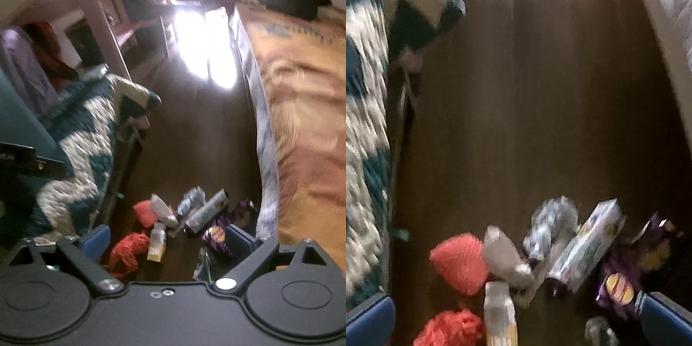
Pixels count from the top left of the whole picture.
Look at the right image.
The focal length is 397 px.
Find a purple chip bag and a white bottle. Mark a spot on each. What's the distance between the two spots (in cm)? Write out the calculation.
Purple chip bag: pixel (629, 274), depth ≈ 66.3 cm
White bottle: pixel (504, 261), depth ≈ 61.1 cm
Gap in the image plane ≈ 21.7 cm
Depth gap = 66.3 − 61.1 = 5.2 cm
Distance = √(gap in the image plane² + depth gap²) = √(21.7² + 5.2²) = 22.3 cm
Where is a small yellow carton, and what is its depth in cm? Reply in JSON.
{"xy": [500, 324], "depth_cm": 60.6}
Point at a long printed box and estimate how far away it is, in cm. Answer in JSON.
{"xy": [589, 253], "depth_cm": 65.2}
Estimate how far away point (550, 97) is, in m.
0.822
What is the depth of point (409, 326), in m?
0.626
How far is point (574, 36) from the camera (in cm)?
89.9
